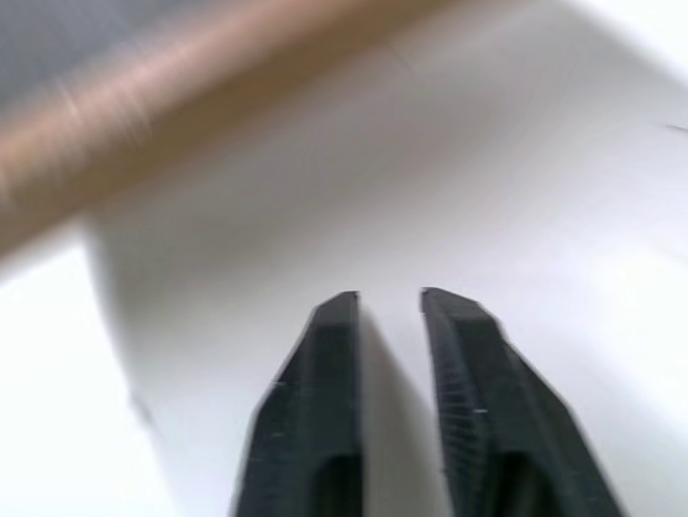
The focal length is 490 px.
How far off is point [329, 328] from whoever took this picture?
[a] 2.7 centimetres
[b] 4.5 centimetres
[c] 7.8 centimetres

c

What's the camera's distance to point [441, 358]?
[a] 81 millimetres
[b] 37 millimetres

a

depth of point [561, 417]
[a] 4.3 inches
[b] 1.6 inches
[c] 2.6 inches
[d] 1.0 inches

c

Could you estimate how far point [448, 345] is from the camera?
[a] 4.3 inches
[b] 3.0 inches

b

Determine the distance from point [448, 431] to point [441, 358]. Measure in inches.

0.5 inches

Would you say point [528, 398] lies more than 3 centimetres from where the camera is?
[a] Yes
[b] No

a

